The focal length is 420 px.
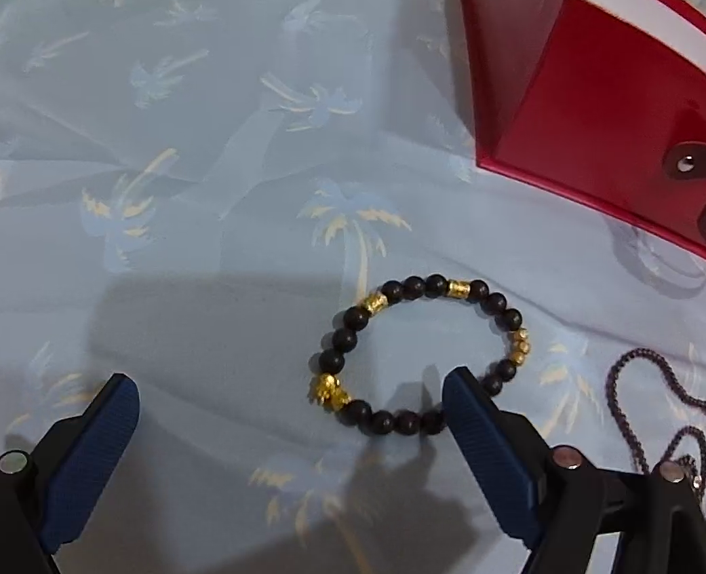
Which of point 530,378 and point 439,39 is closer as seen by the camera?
point 530,378

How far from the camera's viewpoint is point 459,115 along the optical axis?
0.199 metres

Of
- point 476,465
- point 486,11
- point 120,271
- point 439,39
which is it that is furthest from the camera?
point 439,39

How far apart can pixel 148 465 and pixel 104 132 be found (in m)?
0.145

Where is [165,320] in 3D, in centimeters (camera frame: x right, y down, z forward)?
(-6.0, 1.2, 12.5)

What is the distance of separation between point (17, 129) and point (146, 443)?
0.172 metres

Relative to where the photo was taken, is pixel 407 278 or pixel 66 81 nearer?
pixel 407 278

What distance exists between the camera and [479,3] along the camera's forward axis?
0.233m

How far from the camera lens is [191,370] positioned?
120 mm

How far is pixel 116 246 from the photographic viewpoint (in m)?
0.133

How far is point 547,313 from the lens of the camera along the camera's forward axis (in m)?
0.152

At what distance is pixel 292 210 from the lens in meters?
0.153

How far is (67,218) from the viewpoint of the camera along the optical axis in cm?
13.4

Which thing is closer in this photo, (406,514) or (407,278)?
(406,514)

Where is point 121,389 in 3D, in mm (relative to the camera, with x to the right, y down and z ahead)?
(-61, 29, 96)

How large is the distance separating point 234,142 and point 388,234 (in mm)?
76

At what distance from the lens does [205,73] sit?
18.4 centimetres

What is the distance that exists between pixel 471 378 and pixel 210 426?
0.076 meters

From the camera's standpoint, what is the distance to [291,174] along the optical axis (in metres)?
0.161

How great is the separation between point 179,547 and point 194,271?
0.091 metres

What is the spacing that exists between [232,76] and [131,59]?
0.066 m

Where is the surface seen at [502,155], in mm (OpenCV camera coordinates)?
(71, -59, 179)

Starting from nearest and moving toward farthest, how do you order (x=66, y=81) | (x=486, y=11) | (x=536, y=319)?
(x=536, y=319), (x=66, y=81), (x=486, y=11)
